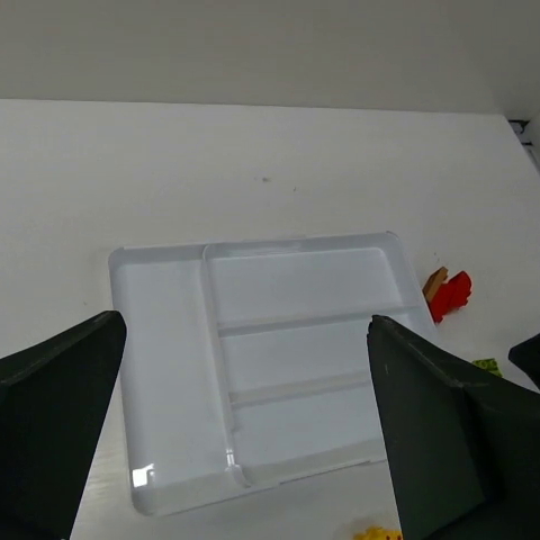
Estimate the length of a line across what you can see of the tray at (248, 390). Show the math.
Physical span: about 27.3 cm
Edges: (266, 242), (290, 480)
Apparent span = sqrt((290 - 266)^2 + (480 - 242)^2) = 239 px
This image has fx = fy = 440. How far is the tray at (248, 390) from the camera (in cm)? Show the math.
Distance = focal length * physical span / apparent span = 440 * 27.3 / 239 = 50.3 cm
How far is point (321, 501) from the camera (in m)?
0.448
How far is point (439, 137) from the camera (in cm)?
75.7
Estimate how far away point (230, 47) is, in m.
0.582
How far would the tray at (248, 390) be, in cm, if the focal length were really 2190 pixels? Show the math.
Distance = focal length * physical span / apparent span = 2190 * 27.3 / 239 = 250.2 cm
